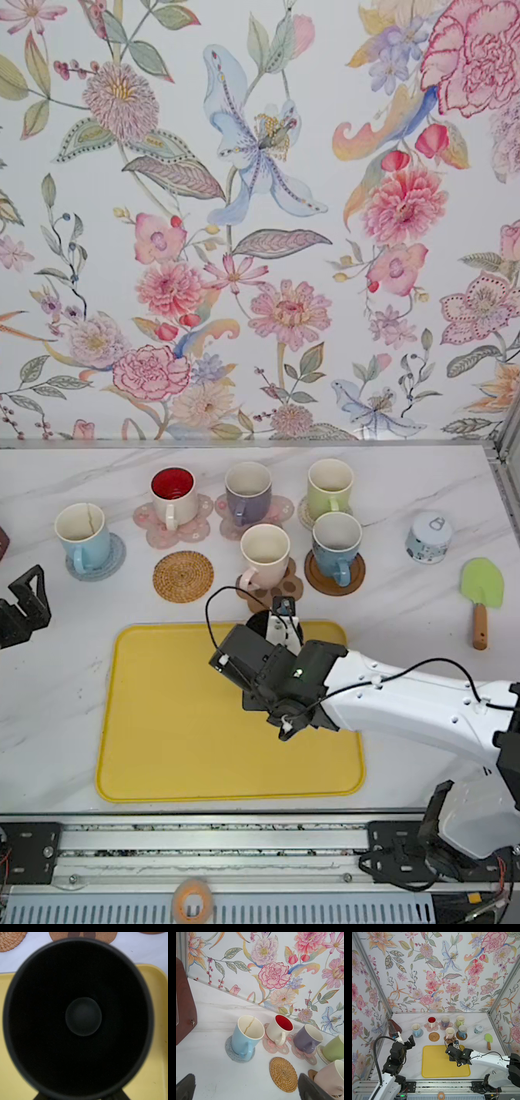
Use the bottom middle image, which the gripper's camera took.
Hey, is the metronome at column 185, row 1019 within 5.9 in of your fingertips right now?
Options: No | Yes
No
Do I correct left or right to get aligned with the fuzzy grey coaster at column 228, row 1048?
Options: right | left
left
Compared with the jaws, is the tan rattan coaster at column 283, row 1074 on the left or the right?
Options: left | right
right
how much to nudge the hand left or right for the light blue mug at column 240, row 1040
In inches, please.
left: 0.5 in
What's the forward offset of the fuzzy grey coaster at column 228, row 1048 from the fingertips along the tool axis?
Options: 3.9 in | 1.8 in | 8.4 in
8.4 in
